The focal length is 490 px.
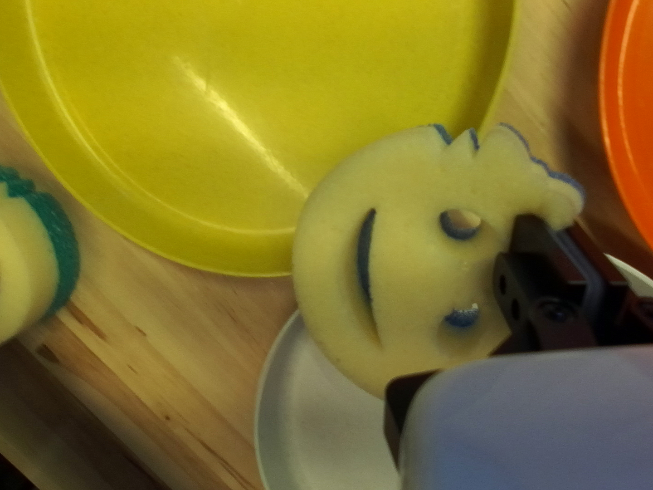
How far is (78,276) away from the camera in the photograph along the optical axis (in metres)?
0.294

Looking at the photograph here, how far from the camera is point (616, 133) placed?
210 millimetres

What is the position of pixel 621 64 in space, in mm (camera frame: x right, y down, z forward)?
(131, -80, 208)

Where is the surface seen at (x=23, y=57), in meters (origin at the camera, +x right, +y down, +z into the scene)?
(-0.153, -0.095, 0.254)

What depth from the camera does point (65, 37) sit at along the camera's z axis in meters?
0.257

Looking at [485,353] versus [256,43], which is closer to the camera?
[485,353]

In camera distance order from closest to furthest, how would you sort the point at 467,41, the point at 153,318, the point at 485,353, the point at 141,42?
the point at 485,353 → the point at 467,41 → the point at 141,42 → the point at 153,318

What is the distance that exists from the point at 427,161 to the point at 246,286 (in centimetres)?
15.6

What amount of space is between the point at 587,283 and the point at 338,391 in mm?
192

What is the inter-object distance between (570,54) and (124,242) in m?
0.254

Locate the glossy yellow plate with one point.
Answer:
(215, 100)

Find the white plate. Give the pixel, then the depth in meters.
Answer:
(313, 427), 0.288 meters

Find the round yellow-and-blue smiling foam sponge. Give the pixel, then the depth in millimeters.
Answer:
(405,264), 160 millimeters

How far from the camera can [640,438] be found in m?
0.062

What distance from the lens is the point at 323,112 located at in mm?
242

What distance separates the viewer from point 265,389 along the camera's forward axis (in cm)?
26.6

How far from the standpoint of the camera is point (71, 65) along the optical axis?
260 mm

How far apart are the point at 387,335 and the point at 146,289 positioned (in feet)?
0.576

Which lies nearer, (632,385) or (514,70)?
(632,385)

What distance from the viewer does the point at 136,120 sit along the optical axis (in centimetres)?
26.1
